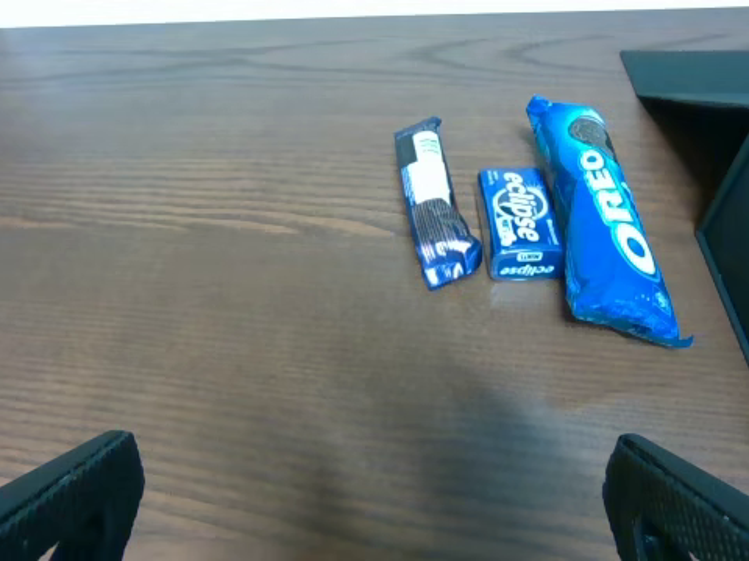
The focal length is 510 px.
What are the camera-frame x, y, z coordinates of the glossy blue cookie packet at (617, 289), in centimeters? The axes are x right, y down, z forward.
[11.4, 0.4, 23.3]
